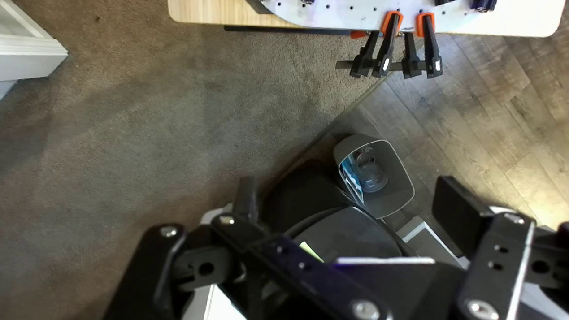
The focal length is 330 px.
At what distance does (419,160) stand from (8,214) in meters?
1.682

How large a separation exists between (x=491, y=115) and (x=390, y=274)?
4.644 ft

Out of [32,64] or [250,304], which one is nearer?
[250,304]

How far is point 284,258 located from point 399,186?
1.082 meters

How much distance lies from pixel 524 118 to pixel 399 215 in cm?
60.7

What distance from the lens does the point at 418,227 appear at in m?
1.334

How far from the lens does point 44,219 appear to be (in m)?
1.366

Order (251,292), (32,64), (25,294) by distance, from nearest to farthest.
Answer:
1. (251,292)
2. (32,64)
3. (25,294)

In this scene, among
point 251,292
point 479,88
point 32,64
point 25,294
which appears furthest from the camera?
point 25,294

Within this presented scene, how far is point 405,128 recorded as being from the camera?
4.168ft

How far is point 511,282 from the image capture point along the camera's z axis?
79 mm

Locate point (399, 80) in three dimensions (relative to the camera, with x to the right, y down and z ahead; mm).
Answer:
(428, -295, 1222)

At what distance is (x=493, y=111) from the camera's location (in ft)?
4.138

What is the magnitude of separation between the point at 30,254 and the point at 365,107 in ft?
5.012

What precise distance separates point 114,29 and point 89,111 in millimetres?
322

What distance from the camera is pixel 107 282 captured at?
1478 mm

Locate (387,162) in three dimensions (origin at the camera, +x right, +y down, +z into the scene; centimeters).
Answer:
(35.5, 0.7, 113.1)

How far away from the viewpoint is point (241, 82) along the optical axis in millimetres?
1250

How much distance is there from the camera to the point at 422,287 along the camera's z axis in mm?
87

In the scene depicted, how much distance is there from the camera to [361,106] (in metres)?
1.245

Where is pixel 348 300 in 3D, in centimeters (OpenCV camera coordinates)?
(1.4, 3.1, 7.2)

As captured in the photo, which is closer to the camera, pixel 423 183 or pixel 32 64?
pixel 32 64
